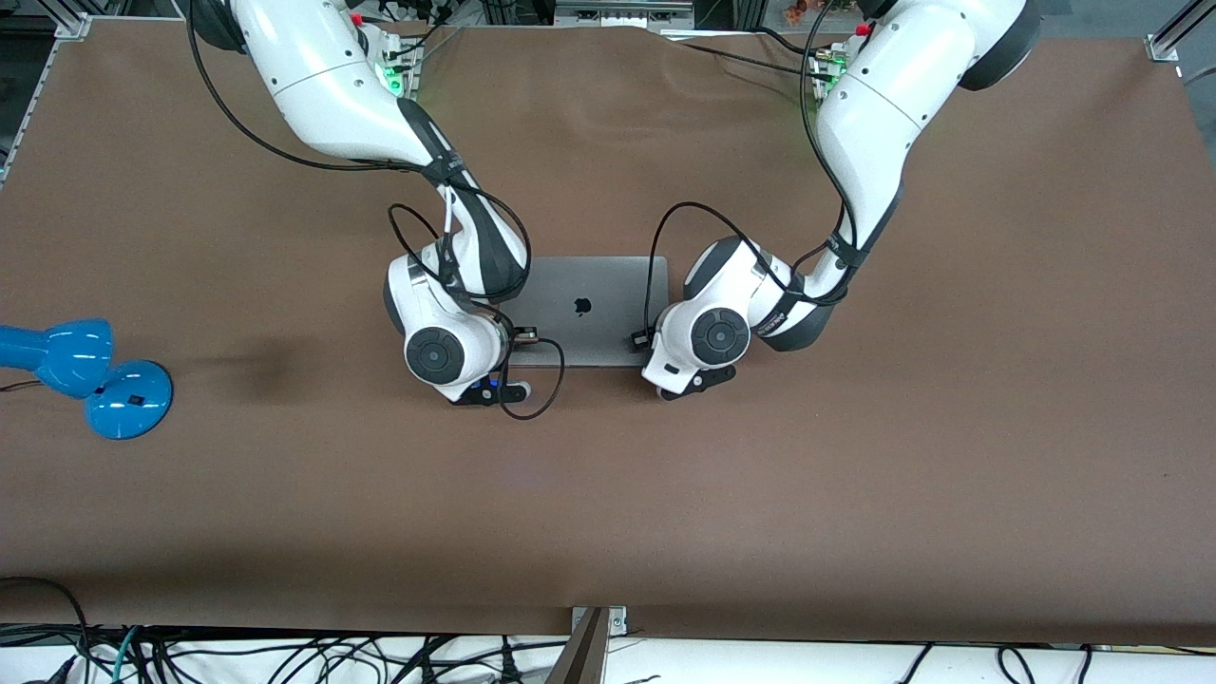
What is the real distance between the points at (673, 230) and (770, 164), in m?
0.245
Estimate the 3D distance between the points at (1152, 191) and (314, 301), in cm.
161.6
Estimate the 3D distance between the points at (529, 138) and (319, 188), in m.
0.421
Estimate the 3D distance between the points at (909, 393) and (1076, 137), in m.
0.675
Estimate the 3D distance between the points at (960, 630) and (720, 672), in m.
0.379
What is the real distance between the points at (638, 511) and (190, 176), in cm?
107.7
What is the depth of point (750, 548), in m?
0.994
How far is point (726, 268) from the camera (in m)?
0.758
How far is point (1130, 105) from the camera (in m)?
1.271
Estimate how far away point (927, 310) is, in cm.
112.7
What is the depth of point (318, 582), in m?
0.979
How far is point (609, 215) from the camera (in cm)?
118.9
